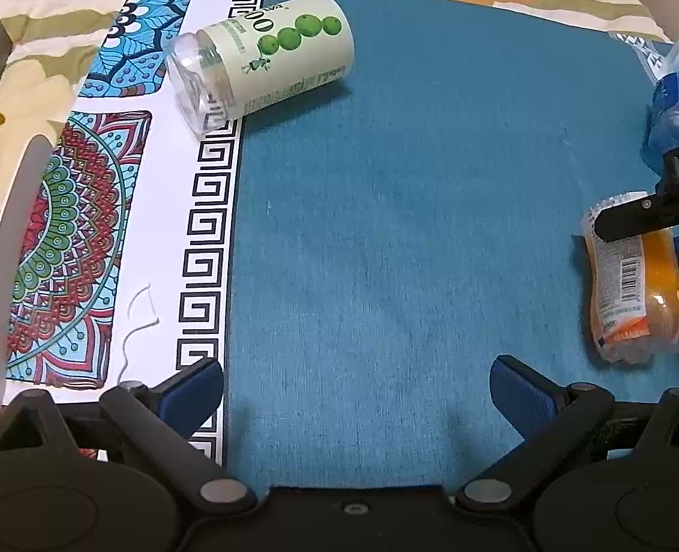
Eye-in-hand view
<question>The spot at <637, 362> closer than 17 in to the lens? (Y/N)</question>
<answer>Y.</answer>
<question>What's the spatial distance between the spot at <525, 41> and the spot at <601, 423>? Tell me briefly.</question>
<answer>Roughly 14.7 in.</answer>
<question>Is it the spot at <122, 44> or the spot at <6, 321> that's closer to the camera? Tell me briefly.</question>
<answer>The spot at <6, 321>.</answer>
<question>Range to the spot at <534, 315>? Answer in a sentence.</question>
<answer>Its depth is about 9.4 in.</answer>
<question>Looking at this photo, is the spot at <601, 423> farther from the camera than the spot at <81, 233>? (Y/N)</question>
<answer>N.</answer>
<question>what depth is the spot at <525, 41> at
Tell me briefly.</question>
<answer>Roughly 13.4 in from the viewpoint.</answer>
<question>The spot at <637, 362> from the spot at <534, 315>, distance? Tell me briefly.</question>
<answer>Best guess: 2.7 in.</answer>
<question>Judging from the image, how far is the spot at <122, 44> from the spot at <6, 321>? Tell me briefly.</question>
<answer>Around 9.0 in.</answer>
